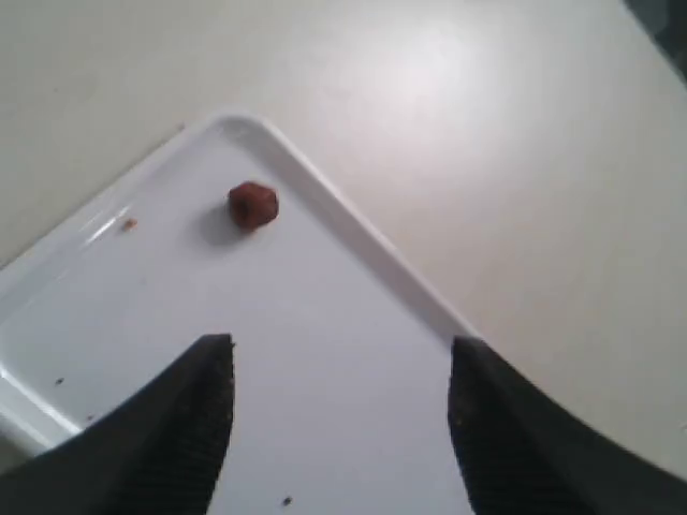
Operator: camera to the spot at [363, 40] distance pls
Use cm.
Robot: Depth: 38.9 centimetres.
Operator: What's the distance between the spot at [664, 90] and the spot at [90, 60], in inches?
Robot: 26.9 inches
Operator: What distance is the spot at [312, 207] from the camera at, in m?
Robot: Roughly 0.312 metres.
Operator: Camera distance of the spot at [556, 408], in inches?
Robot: 3.4 inches.
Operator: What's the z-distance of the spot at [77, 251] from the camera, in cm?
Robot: 23.3 centimetres, roughly.
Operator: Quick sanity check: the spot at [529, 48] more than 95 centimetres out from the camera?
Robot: no
